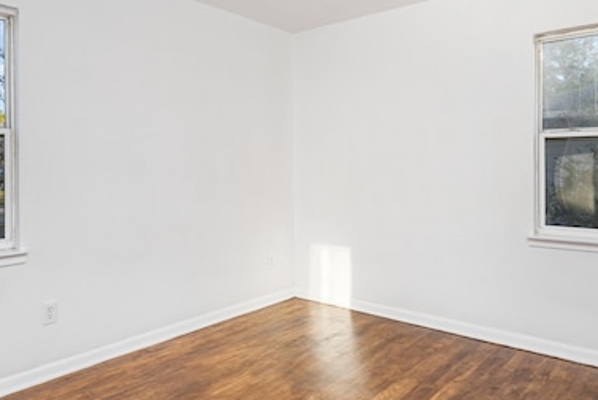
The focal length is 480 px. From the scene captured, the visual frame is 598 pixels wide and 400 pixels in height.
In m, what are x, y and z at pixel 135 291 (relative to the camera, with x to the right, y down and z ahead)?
(-1.15, 0.63, 3.35)

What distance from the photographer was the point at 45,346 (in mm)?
2865

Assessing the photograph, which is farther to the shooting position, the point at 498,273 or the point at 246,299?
the point at 246,299

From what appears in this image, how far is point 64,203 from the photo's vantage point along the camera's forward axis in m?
2.91

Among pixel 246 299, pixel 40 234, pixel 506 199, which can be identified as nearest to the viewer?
pixel 40 234

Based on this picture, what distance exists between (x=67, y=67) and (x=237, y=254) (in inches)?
79.1

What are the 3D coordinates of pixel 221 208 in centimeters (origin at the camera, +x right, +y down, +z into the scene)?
(-65, 7, 397)

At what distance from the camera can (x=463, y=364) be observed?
3226 millimetres

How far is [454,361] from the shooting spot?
3272mm

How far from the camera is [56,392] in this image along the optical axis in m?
2.72

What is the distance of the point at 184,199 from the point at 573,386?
109 inches

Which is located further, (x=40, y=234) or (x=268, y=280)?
(x=268, y=280)

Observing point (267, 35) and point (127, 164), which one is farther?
point (267, 35)

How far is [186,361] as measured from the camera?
319 cm

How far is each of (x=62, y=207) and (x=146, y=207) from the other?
61cm

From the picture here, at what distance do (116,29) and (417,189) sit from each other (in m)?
2.55

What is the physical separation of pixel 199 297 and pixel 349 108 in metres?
2.06

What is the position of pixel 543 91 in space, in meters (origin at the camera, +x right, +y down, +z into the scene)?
(1.67, -0.76, 3.39)

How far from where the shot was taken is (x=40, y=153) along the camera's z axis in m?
2.79

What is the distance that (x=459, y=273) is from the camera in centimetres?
375

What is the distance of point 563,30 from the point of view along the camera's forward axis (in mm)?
3228

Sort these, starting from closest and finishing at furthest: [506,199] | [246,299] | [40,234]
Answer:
[40,234]
[506,199]
[246,299]

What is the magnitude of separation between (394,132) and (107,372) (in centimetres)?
276
